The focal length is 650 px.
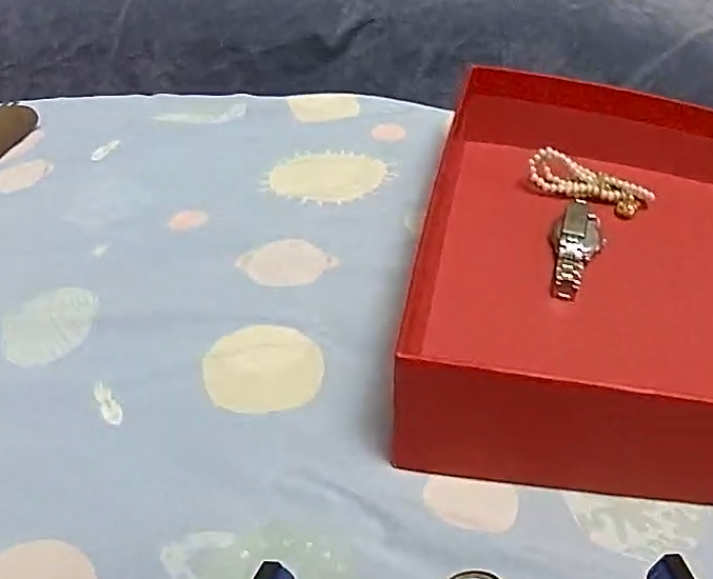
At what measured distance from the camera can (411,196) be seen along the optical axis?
1.075 ft

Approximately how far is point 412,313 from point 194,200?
176mm

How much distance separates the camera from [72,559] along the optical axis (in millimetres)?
175

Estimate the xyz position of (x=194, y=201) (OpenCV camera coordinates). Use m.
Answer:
(-0.083, -0.046, 0.327)

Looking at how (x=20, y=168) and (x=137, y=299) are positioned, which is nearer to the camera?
(x=137, y=299)

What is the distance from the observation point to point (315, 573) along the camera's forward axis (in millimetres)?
172

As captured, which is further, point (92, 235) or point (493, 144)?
point (493, 144)

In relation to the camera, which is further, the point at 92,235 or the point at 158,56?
the point at 158,56

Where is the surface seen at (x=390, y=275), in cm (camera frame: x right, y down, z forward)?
(1.4, -0.6, 27.7)

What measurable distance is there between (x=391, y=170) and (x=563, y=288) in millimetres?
127

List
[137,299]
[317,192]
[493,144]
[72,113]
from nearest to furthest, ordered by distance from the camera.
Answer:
[137,299] → [317,192] → [493,144] → [72,113]

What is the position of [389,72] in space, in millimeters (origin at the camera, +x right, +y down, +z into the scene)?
(33, -280, 809)

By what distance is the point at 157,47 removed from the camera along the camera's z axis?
33.56 inches

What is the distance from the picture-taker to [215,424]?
0.706 ft

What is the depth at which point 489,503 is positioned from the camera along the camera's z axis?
18.8 cm

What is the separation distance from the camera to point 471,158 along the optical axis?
1.180 ft

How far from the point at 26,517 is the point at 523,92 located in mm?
318

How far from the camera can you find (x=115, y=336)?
250 mm

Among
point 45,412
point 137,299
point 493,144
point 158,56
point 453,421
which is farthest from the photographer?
point 158,56

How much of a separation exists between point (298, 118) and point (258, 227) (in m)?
0.123

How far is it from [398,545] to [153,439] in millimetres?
91

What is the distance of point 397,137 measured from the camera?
38.2 cm
